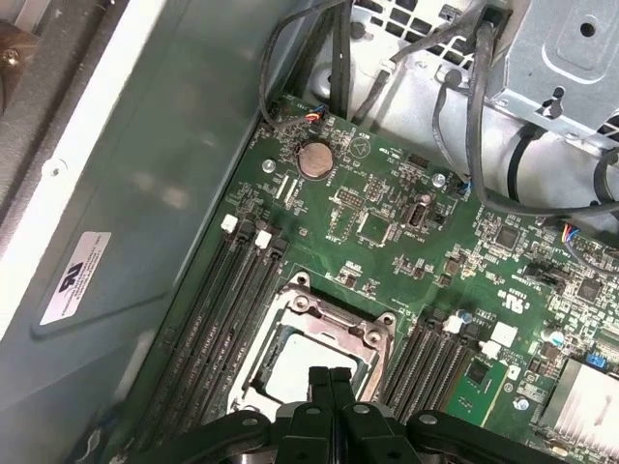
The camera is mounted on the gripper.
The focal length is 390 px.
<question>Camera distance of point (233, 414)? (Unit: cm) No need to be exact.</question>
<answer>around 11cm</answer>
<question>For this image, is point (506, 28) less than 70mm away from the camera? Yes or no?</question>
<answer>no</answer>
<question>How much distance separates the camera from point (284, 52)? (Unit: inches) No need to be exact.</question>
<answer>around 9in</answer>
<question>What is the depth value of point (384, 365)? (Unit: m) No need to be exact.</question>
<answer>around 0.22m</answer>
